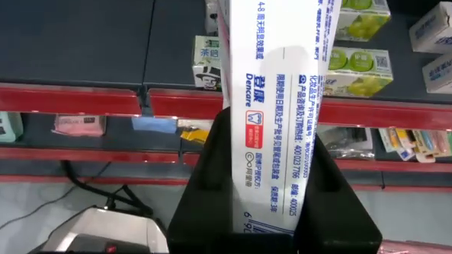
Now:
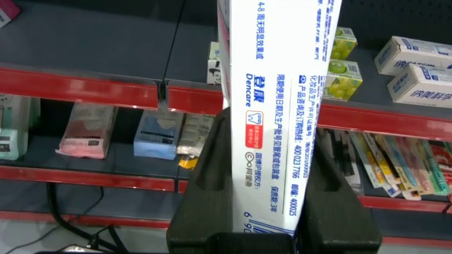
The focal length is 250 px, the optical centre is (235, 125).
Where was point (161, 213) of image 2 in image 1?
[171, 172]
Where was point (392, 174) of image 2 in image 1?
[408, 137]
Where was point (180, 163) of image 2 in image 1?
[182, 135]
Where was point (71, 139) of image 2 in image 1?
[65, 117]
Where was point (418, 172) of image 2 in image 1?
[436, 133]
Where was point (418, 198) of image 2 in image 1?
[432, 160]
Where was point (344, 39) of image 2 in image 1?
[373, 14]
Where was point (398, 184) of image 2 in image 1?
[413, 147]
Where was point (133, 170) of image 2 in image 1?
[134, 145]
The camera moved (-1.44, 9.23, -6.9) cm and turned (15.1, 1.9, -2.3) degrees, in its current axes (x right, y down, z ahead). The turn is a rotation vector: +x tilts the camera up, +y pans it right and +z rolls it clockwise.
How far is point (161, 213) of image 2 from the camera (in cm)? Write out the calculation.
In image 1: (171, 172)
Lens distortion: small
With the camera's turn undone = (171, 172) rotated by (-15.1, -1.9, 2.3) degrees = (152, 243)
Disparity in y = 243 − 213 = 30 px
Pixels from centre = 243 − 125 = 118 px
Depth = (focal length × move down − pixels from centre × move ahead) / disparity = (250 × 9.23 − 118 × (-6.9)) / 30 = (2307.5 − (-814.2)) / 30 = 3121.7 / 30 = 104.1 cm
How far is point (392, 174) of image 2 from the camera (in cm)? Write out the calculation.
In image 1: (408, 137)
Lens distortion: small
With the camera's turn undone = (408, 137) rotated by (-15.1, -1.9, 2.3) degrees = (403, 212)
Disparity in y = 212 − 174 = 38 px
Pixels from centre = 212 − 125 = 87 px
Depth = (focal length × move down − pixels from centre × move ahead) / disparity = (250 × 9.23 − 87 × (-6.9)) / 38 = (2307.5 − (-600.3)) / 38 = 2907.8 / 38 = 76.5 cm
